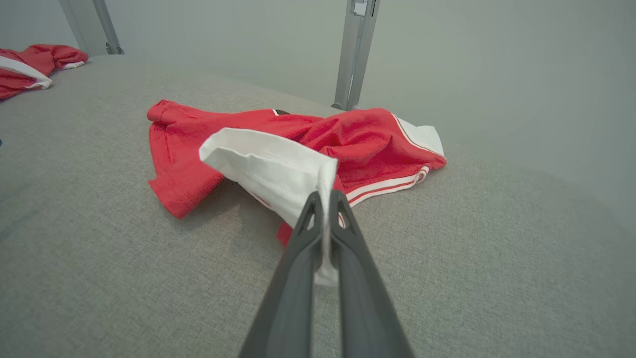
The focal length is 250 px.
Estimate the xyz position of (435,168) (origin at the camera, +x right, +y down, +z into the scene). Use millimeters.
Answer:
(148, -13, 304)

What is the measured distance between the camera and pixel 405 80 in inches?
23.06

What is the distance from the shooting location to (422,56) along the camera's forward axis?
539 mm

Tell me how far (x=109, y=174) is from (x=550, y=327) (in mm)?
421

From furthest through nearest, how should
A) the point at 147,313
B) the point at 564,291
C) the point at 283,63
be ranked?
the point at 283,63 > the point at 564,291 > the point at 147,313

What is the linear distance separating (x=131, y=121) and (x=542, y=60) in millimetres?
708

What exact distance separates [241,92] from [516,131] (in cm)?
59.5

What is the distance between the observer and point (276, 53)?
2.227 feet

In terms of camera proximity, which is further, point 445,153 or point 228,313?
point 445,153

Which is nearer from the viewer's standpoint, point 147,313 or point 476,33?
point 147,313

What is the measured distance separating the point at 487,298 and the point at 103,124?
0.461 metres

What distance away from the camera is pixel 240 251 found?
0.657ft

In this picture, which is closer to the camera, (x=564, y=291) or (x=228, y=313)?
(x=228, y=313)

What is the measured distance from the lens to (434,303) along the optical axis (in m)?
0.184

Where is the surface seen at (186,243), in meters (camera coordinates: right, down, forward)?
(-0.109, 0.054, 0.201)

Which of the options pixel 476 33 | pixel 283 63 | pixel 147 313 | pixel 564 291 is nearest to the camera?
pixel 147 313

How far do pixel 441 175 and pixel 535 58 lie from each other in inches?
15.14

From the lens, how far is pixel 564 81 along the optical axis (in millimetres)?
448

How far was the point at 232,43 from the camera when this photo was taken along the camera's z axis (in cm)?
71.2

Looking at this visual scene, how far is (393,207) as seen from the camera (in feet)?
0.814

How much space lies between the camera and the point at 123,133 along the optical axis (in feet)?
0.977

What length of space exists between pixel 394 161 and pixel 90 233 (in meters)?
0.299

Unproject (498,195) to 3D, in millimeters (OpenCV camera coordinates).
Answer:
(215, 20, 285)
